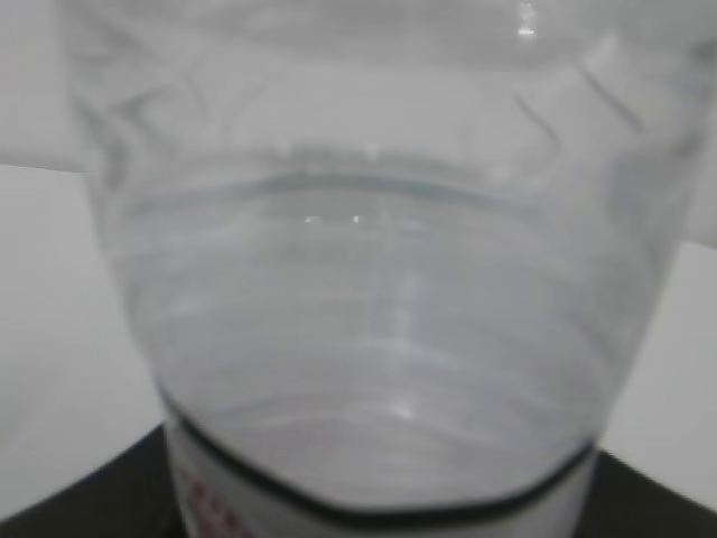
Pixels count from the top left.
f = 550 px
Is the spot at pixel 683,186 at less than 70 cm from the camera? Yes
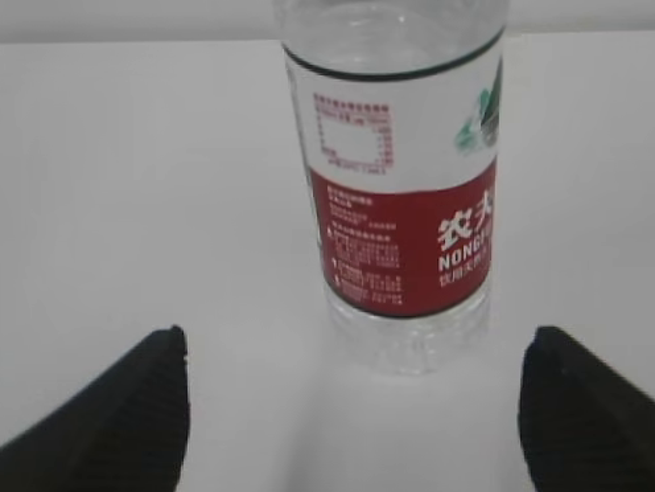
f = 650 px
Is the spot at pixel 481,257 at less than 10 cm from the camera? No
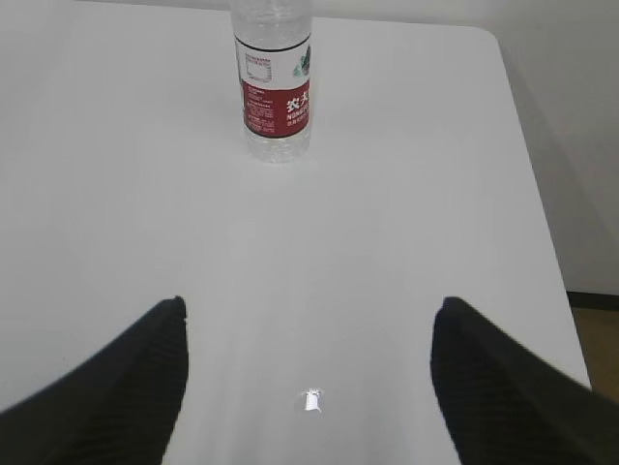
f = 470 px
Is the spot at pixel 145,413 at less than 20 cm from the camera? Yes
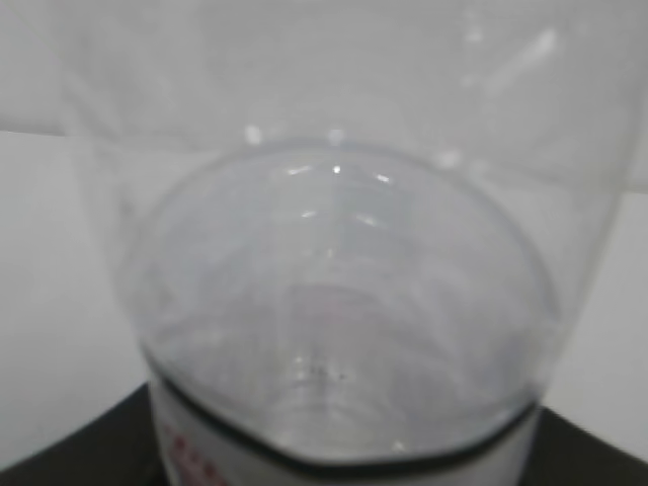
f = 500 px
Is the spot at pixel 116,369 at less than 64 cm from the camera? Yes
